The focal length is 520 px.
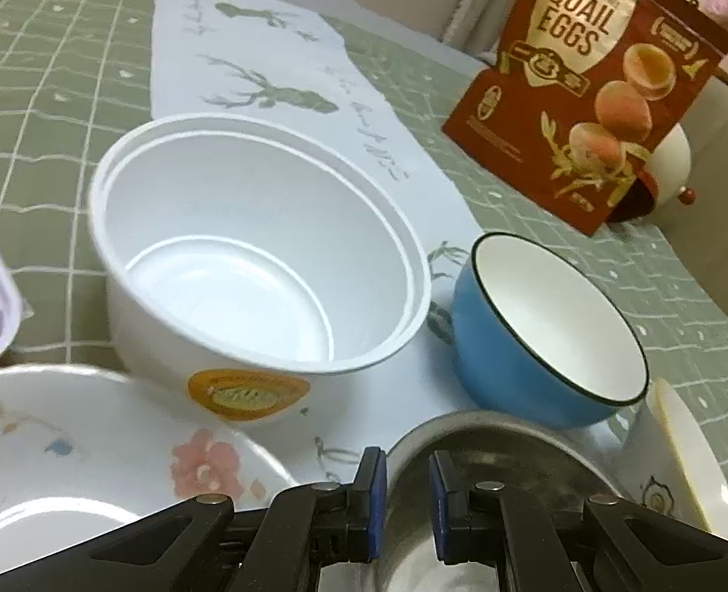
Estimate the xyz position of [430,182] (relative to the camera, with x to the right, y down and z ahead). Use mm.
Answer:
(63, -112, 503)

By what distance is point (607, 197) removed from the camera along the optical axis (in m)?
0.631

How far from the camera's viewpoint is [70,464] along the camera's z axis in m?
0.163

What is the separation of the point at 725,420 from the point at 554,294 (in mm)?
312

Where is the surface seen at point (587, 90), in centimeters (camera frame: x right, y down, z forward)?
(27.2, -26.2, 57.6)

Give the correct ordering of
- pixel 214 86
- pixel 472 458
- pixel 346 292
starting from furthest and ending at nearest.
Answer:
pixel 214 86
pixel 346 292
pixel 472 458

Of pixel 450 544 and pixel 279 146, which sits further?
pixel 279 146

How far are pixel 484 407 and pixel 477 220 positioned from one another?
0.795 feet

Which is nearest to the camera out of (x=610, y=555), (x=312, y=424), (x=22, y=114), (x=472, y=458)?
(x=610, y=555)

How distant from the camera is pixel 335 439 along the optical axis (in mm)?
240

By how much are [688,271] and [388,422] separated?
774 mm

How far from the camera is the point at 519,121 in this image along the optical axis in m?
0.613

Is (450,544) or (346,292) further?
(346,292)

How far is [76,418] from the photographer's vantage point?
166 millimetres

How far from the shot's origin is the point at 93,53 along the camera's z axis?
41.5 centimetres

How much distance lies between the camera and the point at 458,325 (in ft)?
0.962

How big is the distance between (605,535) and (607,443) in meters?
0.296

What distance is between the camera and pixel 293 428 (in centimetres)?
23.4

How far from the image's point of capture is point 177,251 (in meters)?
0.270

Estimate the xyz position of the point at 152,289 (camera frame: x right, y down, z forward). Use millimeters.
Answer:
(-107, -5, 251)

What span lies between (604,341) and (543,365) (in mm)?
110

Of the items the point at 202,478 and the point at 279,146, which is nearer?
the point at 202,478

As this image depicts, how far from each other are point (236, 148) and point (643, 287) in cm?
54.7
